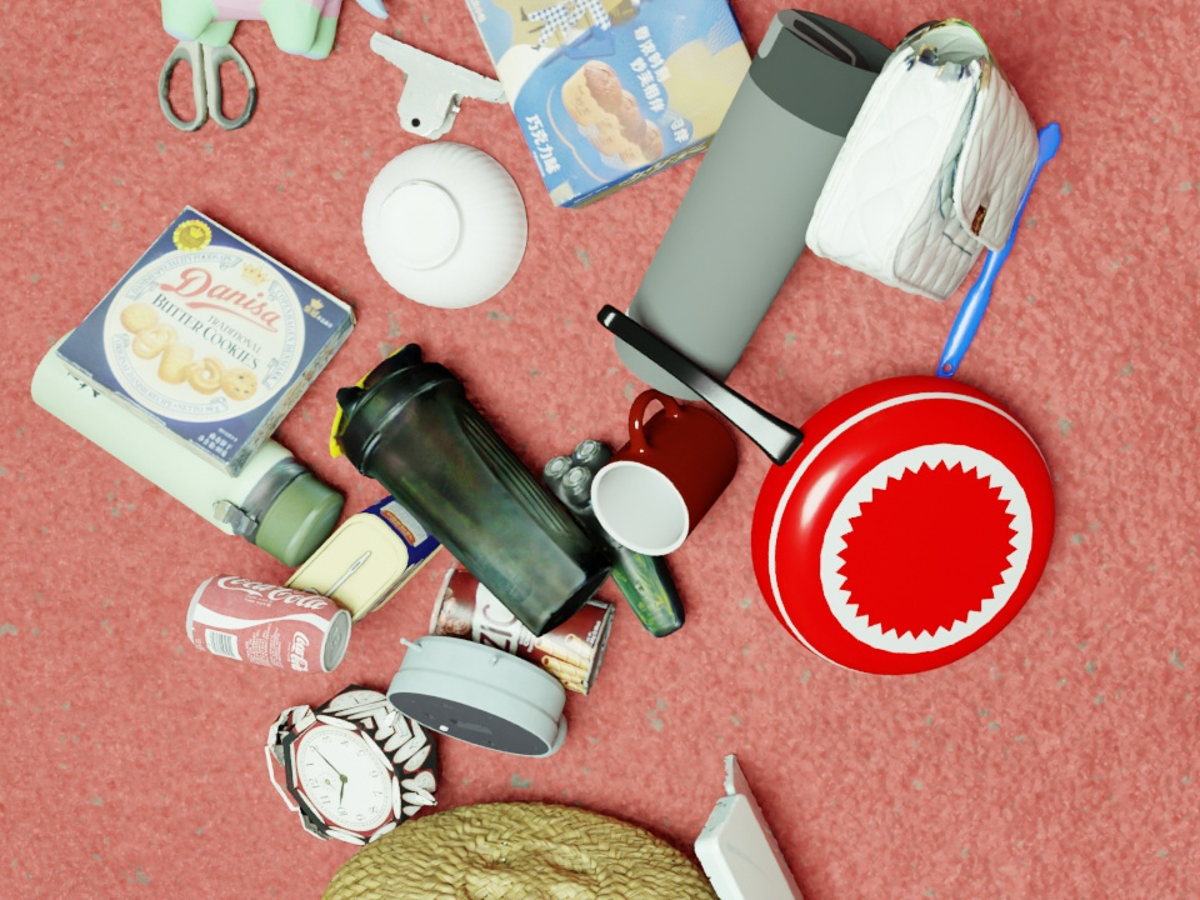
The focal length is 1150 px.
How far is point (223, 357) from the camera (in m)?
0.794
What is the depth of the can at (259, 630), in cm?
77.7
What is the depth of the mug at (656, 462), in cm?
77.7
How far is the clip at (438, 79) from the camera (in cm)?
79.3
